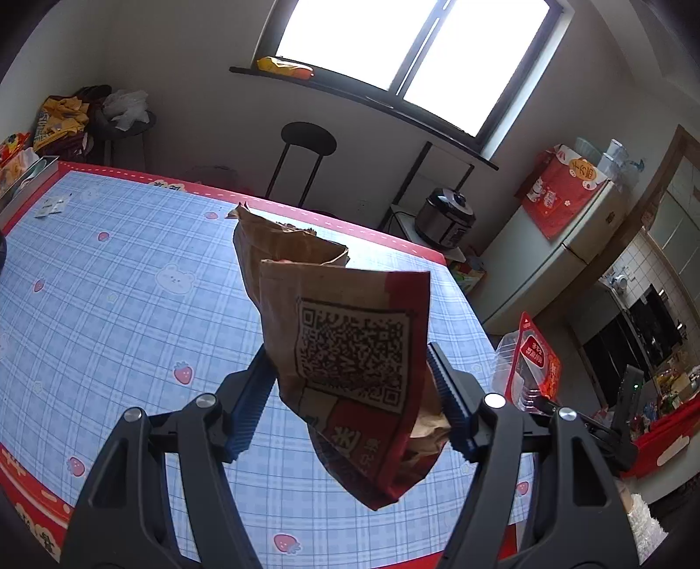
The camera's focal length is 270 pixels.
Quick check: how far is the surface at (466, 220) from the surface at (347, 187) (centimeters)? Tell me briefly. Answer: The distance separating the surface at (466, 220) and the surface at (347, 187) is roughly 65 cm.
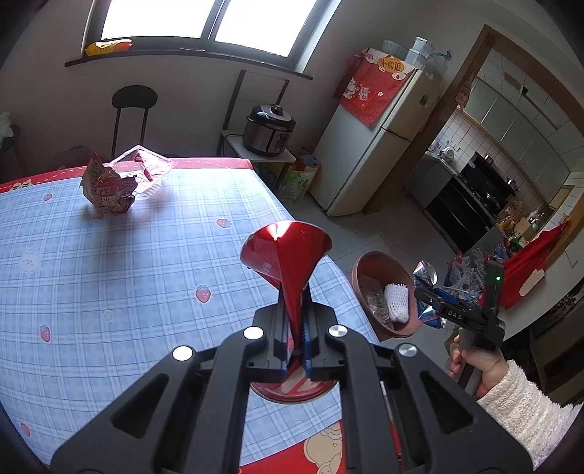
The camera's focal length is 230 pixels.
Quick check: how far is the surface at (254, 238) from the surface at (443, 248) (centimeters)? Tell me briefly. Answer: The distance separating the surface at (254, 238) and the surface at (443, 248) is roughly 313 cm.
